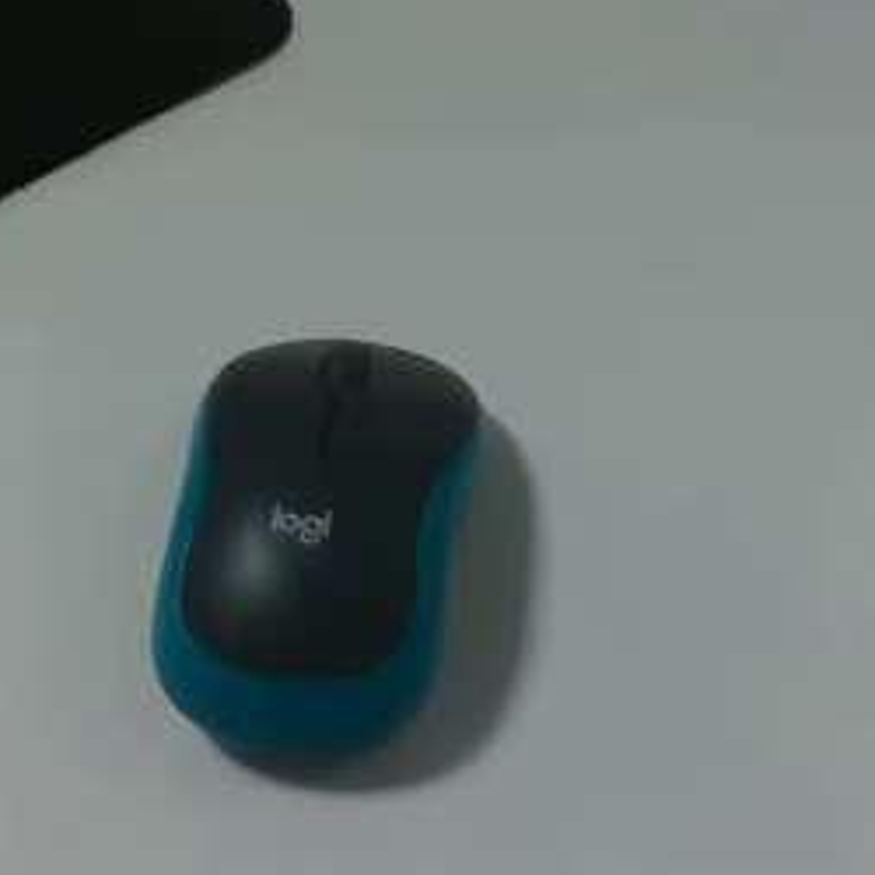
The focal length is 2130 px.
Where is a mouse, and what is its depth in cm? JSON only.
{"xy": [334, 446], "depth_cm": 40.2}
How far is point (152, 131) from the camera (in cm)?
51.0
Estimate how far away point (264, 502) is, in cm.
39.1
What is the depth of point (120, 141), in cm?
50.7
